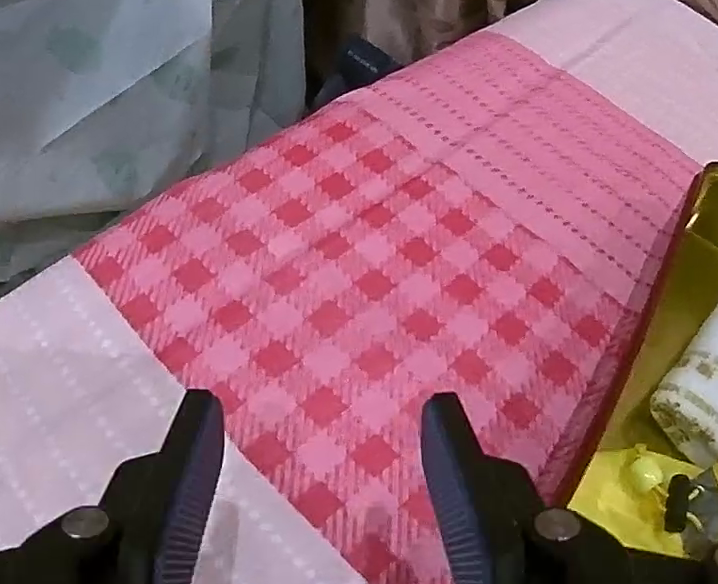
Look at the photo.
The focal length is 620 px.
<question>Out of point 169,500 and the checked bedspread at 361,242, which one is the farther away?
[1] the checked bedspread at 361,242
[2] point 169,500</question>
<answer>[1]</answer>
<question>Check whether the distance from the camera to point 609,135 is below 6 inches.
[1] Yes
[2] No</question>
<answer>[2]</answer>
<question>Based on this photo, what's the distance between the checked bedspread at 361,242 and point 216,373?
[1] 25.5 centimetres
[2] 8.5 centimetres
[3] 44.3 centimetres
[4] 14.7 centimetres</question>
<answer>[2]</answer>
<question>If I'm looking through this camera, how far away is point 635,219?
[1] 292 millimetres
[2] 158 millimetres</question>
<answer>[1]</answer>
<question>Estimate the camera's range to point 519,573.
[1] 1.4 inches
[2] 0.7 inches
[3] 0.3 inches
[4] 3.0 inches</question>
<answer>[4]</answer>
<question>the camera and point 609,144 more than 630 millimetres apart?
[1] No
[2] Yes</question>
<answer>[1]</answer>
